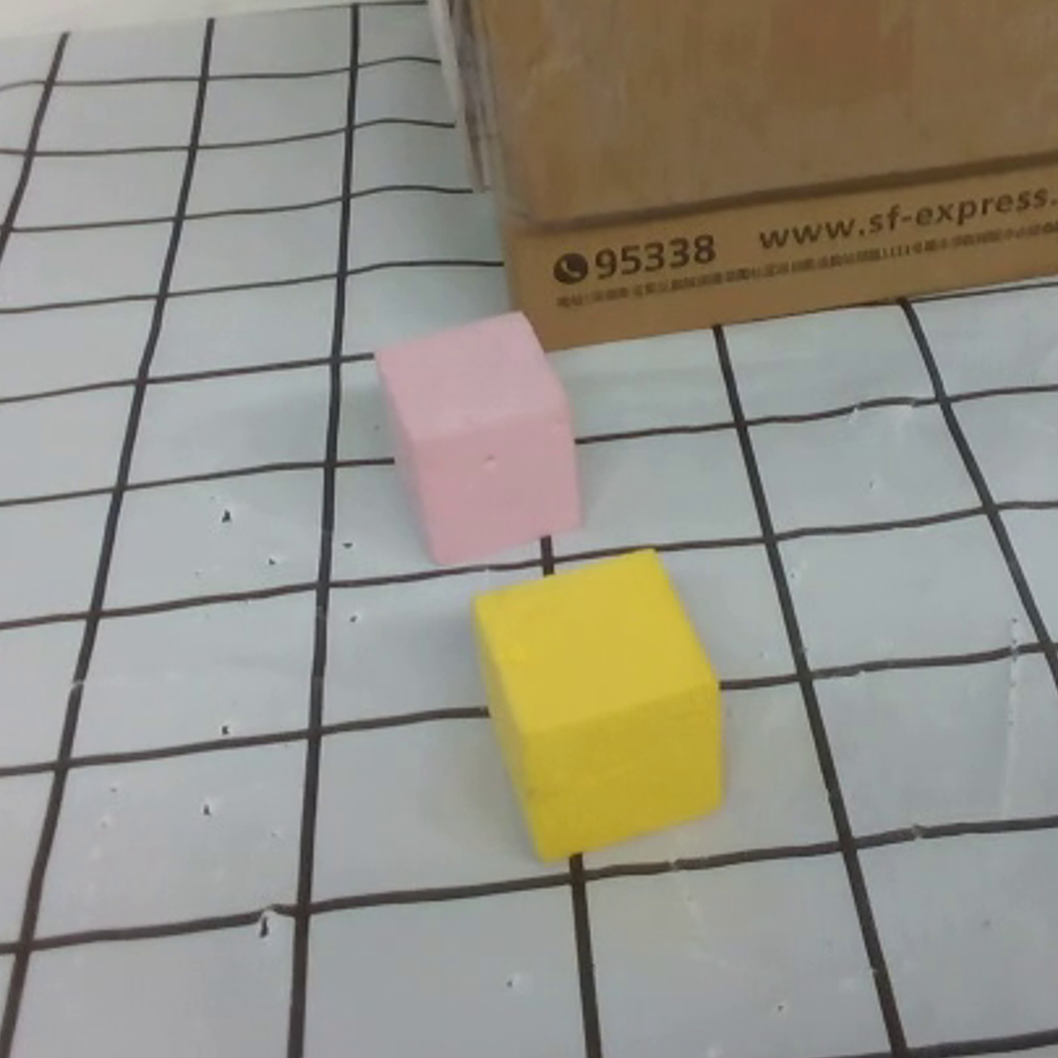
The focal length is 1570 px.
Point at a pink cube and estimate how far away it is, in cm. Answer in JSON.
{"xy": [479, 403], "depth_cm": 32.6}
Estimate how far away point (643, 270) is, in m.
0.382
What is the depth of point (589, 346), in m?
0.397
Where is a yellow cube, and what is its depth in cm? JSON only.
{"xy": [594, 664], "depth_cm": 27.0}
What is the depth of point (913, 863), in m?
0.278
